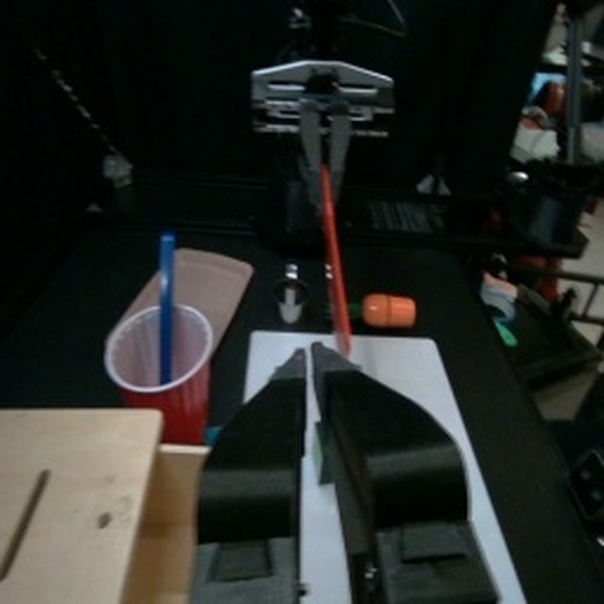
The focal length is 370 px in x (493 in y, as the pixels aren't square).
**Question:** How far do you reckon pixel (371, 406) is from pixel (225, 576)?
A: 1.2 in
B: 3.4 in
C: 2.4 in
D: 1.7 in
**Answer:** D

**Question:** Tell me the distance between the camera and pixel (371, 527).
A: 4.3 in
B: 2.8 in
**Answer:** B

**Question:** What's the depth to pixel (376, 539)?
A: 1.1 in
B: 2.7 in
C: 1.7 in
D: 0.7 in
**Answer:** B

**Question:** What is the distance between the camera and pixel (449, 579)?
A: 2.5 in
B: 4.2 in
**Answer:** A

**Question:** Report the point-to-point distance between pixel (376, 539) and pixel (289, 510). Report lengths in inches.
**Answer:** 0.7 in

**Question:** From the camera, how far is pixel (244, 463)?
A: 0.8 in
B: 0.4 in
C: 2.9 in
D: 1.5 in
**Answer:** C

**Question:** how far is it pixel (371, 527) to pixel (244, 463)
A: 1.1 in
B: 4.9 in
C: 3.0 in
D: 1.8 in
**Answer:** A

